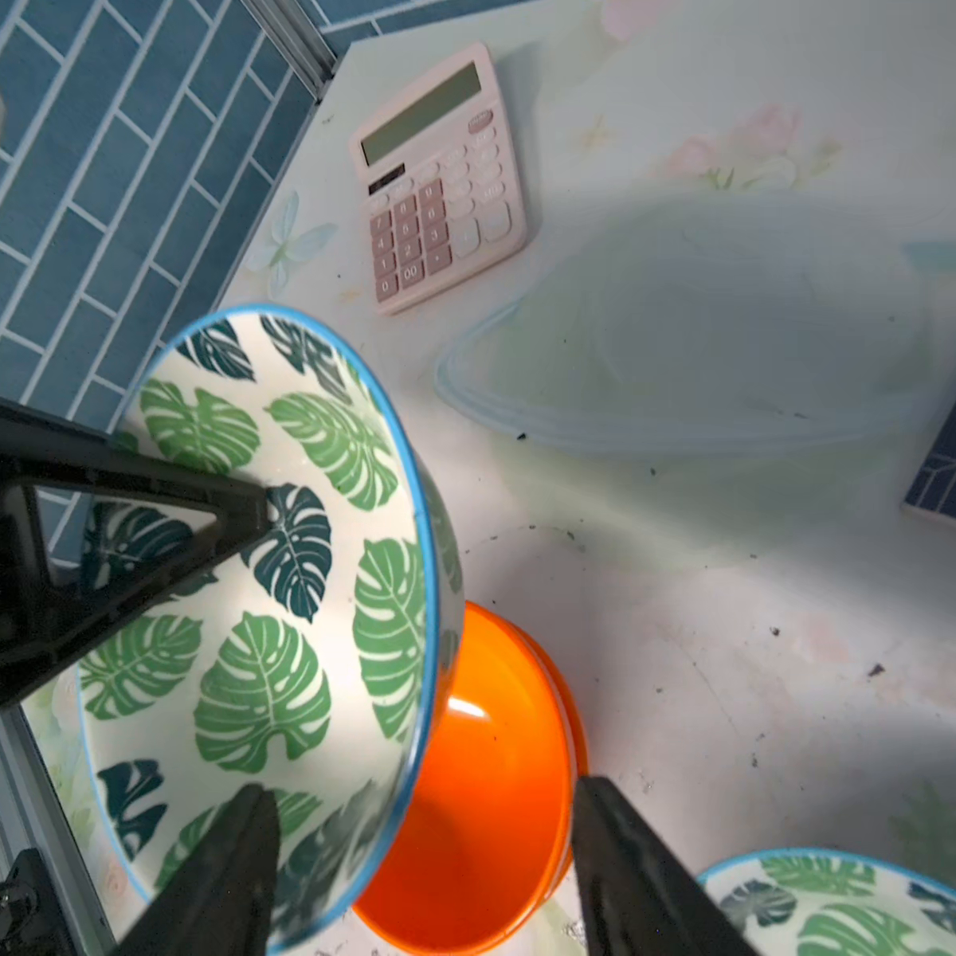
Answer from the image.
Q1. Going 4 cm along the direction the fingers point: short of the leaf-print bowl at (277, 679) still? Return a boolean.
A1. true

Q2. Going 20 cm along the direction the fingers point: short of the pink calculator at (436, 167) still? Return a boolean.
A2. true

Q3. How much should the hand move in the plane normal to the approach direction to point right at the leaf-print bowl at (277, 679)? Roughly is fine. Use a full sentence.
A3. Aligning the claw with the leaf-print bowl at (277, 679) in the end effector's frame takes 4 cm left and 3 cm down.

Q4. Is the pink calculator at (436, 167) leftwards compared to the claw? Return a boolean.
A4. false

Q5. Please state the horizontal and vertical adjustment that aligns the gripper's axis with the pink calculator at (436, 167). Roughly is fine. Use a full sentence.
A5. The sideways and vertical offset from the gripper's axis to the pink calculator at (436, 167) is 2 cm right and 11 cm up.

